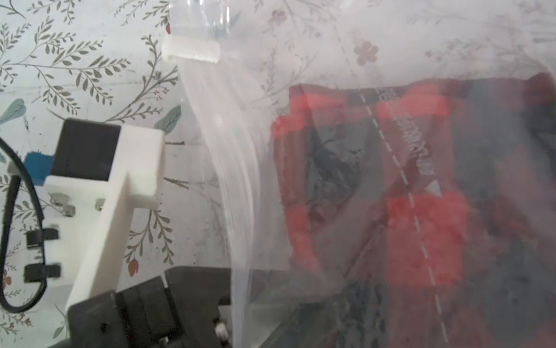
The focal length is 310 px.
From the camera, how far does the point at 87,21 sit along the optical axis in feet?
0.887

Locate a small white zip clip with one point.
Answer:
(191,50)

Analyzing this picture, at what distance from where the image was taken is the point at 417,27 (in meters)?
0.235

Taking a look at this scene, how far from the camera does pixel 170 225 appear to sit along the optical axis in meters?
0.206

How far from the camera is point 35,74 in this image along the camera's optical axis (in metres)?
0.259

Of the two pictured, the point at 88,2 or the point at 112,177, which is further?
the point at 88,2

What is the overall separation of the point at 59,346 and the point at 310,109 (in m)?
0.172

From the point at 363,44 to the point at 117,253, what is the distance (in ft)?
0.660

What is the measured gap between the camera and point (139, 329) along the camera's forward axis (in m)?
0.099

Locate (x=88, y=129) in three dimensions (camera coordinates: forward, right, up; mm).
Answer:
(133, -86, 18)

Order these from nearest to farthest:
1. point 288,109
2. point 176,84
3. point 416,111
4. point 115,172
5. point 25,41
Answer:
point 115,172 → point 416,111 → point 288,109 → point 176,84 → point 25,41

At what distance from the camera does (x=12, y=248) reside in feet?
0.693

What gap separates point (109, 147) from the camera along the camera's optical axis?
0.132m

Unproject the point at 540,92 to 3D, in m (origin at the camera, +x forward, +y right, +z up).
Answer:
(0.201, 0.147, 0.041)

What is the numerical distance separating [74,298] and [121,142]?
64mm

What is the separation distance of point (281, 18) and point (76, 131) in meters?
0.172

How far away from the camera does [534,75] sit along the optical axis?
0.212 m
